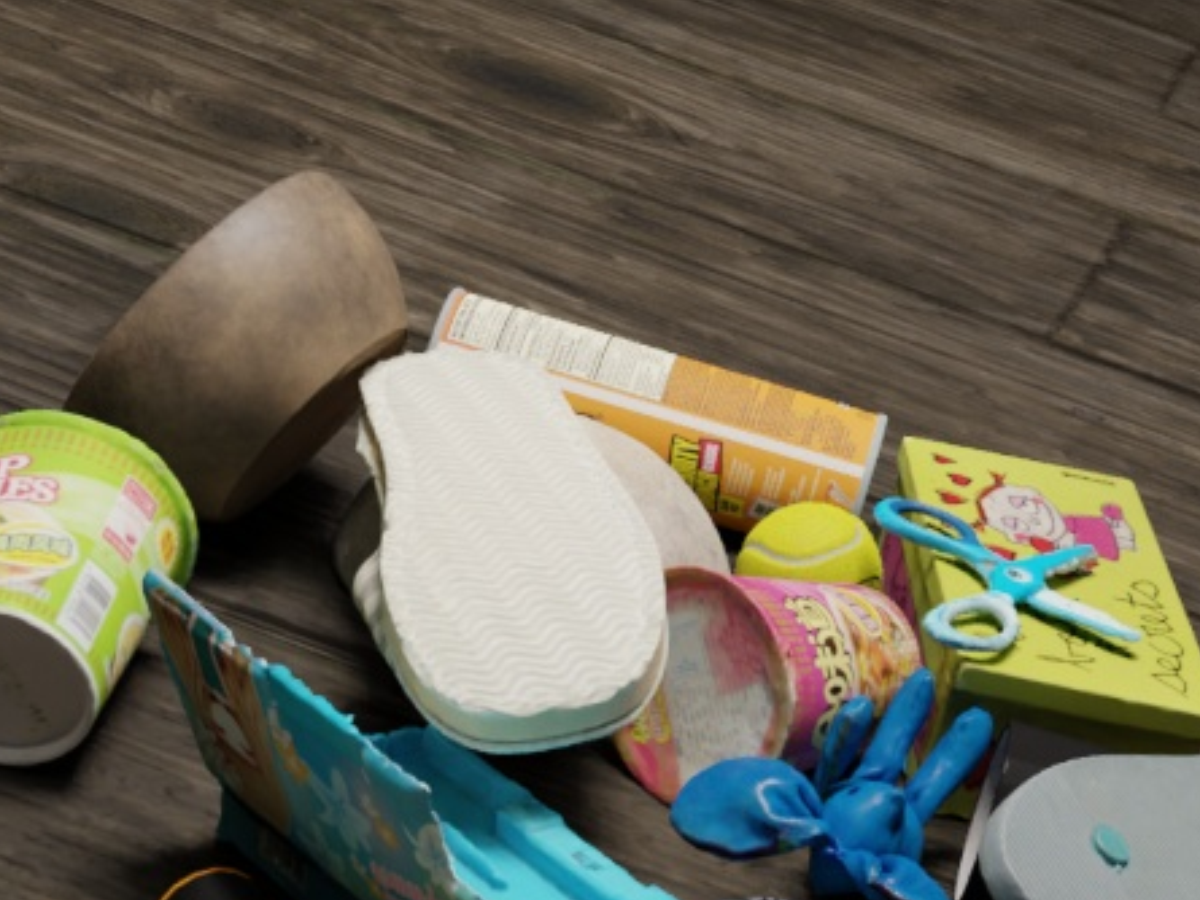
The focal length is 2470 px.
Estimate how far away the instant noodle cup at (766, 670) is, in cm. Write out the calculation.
Edges: (614, 741), (916, 631)
True size across the line of sight ≈ 13.1 cm
Apparent size = √((916 - 614)² + (741 - 631)²) = 321 px
Distance from the camera = focal length · true size / apparent size = 2470 · 13.1 / 321 = 100.8 cm
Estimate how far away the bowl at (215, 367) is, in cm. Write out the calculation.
Edges: (98, 420), (338, 180)
True size across the line of sight ≈ 14.4 cm
Apparent size = √((338 - 98)² + (420 - 180)²) = 339 px
Distance from the camera = focal length · true size / apparent size = 2470 · 14.4 / 339 = 104.9 cm
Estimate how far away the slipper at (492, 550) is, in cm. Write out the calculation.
Edges: (500, 354), (500, 753)
True size across the line of sight ≈ 15.5 cm
Apparent size = 753 - 354 = 399 px
Distance from the camera = focal length · true size / apparent size = 2470 · 15.5 / 399 = 96.0 cm
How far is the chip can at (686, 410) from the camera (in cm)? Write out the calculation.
Edges: (428, 346), (872, 479)
True size across the line of sight ≈ 22.4 cm
Apparent size = √((872 - 428)² + (479 - 346)²) = 463 px
Distance from the camera = focal length · true size / apparent size = 2470 · 22.4 / 463 = 119.5 cm
